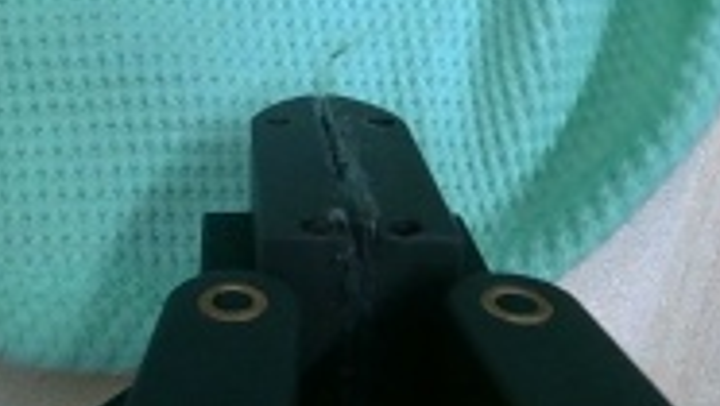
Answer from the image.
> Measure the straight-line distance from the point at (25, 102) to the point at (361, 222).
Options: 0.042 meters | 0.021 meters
0.042 meters
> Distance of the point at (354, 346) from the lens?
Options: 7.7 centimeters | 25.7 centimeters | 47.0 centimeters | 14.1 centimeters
7.7 centimeters
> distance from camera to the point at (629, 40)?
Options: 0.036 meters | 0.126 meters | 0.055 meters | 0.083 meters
0.126 meters
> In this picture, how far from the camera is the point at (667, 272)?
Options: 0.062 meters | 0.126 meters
0.126 meters
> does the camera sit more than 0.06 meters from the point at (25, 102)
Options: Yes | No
Yes
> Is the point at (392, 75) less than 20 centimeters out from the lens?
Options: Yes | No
Yes
